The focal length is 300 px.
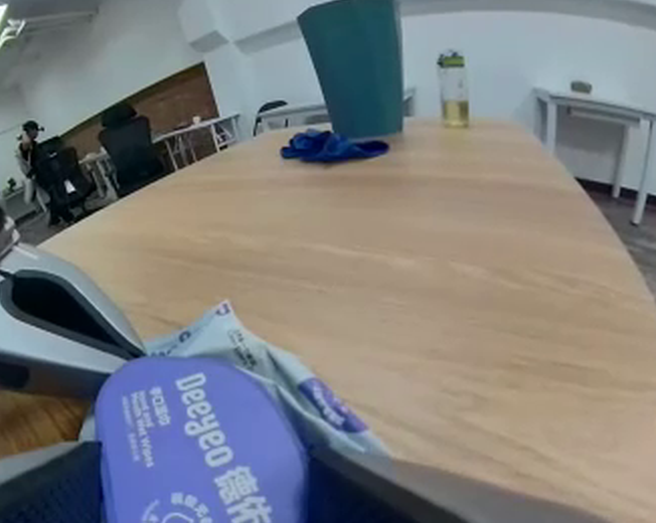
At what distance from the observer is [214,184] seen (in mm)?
519

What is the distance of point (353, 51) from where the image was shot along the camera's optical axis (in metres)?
0.583

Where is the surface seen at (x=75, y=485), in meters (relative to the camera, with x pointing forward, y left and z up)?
(0.047, 0.060, -0.060)

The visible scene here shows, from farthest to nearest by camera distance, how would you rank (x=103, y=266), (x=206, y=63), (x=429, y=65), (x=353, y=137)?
1. (x=206, y=63)
2. (x=429, y=65)
3. (x=353, y=137)
4. (x=103, y=266)

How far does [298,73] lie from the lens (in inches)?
108.56

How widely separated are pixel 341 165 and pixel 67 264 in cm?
43.3

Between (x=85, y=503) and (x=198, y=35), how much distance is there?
358.0 centimetres

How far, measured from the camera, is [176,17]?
8.443 feet

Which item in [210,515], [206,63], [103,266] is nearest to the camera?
[210,515]

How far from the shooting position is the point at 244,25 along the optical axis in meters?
2.555

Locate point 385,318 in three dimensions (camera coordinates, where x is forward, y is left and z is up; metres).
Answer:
(0.192, -0.036, -0.034)

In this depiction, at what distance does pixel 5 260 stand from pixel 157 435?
13.2cm

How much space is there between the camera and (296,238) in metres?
0.295

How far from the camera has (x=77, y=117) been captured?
3742mm

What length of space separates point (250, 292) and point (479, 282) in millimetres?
163

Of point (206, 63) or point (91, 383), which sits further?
point (206, 63)

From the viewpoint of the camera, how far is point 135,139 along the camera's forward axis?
91.74 inches

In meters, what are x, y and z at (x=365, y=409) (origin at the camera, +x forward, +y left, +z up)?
(0.138, -0.021, -0.068)

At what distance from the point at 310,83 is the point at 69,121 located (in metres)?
4.433

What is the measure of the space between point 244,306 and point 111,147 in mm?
2926

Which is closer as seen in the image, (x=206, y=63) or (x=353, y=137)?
(x=353, y=137)

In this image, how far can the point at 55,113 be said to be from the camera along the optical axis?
3811 millimetres

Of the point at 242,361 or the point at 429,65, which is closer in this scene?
the point at 242,361
